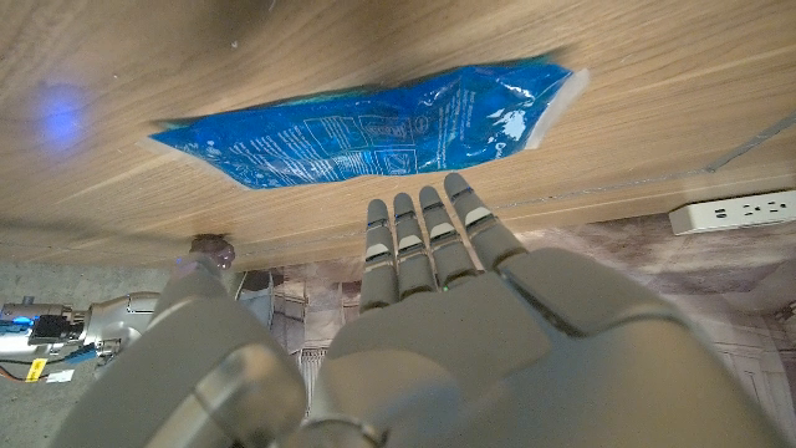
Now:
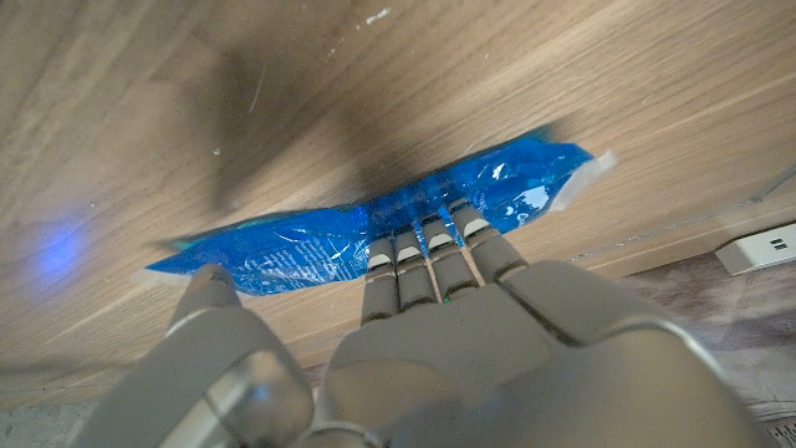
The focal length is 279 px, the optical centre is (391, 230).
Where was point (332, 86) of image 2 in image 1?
out of view
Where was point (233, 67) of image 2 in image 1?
out of view
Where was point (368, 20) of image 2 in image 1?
out of view
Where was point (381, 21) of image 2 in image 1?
out of view
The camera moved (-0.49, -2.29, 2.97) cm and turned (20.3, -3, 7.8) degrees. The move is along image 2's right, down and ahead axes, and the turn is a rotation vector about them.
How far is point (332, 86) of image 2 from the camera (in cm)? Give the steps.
Match in image 1: out of view, so can't triangulate
Depth by eye ≈ 8.7 cm
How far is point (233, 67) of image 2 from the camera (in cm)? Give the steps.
Match in image 1: out of view, so can't triangulate
Depth by eye ≈ 7.8 cm
